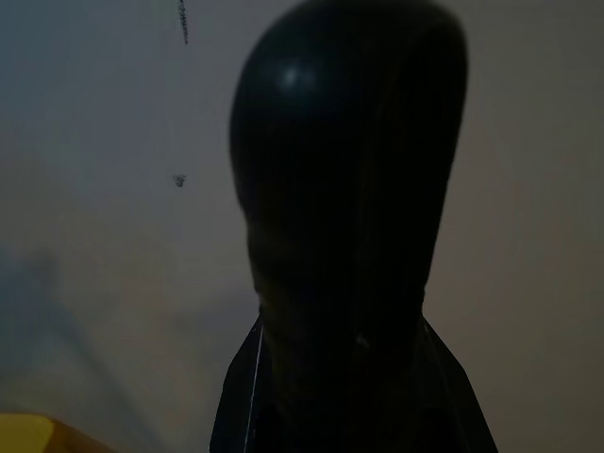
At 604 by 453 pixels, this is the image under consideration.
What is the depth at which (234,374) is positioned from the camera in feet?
0.275

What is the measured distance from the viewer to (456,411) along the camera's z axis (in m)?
0.071

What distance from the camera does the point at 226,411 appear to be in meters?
0.075

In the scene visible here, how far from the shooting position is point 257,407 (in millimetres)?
68

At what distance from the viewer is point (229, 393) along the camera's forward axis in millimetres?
79

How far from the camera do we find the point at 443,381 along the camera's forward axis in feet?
0.238

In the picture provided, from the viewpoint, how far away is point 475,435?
0.227ft

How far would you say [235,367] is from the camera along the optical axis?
0.287 ft
